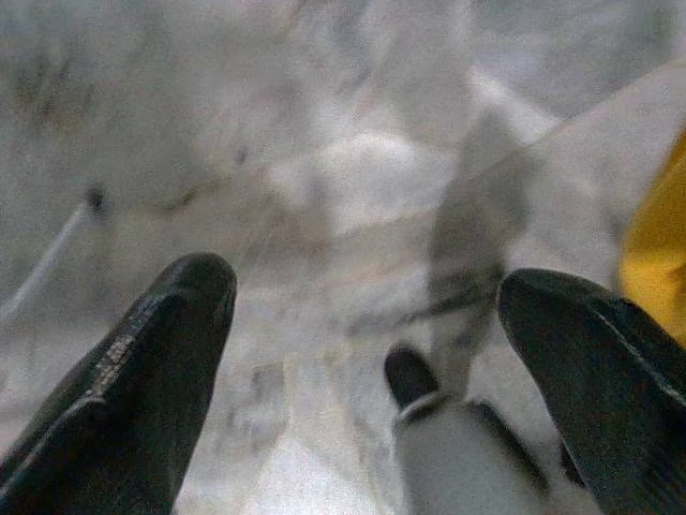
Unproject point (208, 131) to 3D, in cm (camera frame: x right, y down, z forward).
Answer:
(-23.5, -21.8, 74.5)

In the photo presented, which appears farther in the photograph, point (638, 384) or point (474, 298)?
point (474, 298)

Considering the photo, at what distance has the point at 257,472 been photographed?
2.166ft

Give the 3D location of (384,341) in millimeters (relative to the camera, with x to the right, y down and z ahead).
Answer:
(60, 128, 656)

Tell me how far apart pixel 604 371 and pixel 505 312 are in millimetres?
34

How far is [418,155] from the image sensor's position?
26.71 inches

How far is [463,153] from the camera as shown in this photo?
0.672 m

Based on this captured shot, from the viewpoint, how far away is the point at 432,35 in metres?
0.693

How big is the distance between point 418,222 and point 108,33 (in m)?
0.714

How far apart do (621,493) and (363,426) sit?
0.620 m

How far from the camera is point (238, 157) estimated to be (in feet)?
2.353

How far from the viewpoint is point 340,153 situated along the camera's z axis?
69.1cm

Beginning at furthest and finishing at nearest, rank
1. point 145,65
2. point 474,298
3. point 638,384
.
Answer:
point 145,65 > point 474,298 > point 638,384

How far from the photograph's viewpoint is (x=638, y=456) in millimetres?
63

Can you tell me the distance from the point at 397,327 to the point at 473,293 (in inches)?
4.95

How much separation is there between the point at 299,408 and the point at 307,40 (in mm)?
597

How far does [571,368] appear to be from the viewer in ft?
0.250

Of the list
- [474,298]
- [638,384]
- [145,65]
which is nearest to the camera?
[638,384]

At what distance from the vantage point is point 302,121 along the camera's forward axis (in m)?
0.704

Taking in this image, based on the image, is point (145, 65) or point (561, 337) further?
point (145, 65)

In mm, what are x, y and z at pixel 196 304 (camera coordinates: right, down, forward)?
(-26, 8, 77)

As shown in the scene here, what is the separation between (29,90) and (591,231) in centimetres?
104.7
